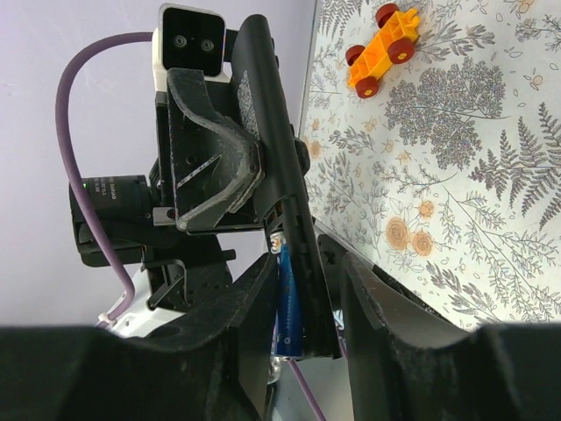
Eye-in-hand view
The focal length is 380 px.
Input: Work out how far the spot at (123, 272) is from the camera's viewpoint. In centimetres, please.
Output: 32.4 cm.
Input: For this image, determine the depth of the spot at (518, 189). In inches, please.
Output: 12.1 in.
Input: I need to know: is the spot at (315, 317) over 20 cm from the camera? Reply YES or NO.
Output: NO.
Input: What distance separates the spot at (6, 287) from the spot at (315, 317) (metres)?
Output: 0.682 m.
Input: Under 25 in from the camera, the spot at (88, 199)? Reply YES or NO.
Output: YES.
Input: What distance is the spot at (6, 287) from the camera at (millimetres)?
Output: 640 mm.
